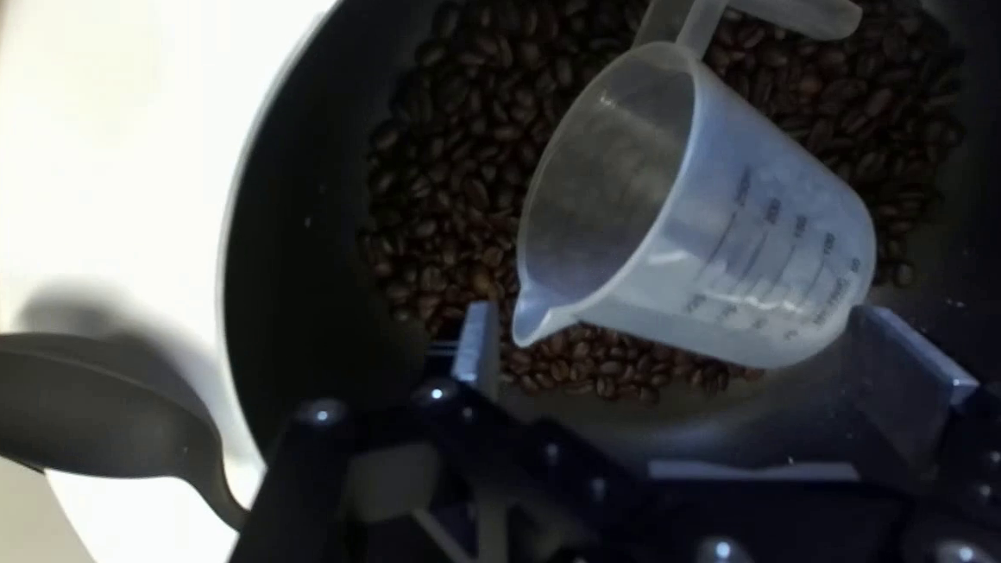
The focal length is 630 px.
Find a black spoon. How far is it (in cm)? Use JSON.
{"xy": [99, 412], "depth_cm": 23.5}
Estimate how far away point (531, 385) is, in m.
0.26
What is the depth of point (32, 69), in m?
0.20
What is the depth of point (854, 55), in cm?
21.0
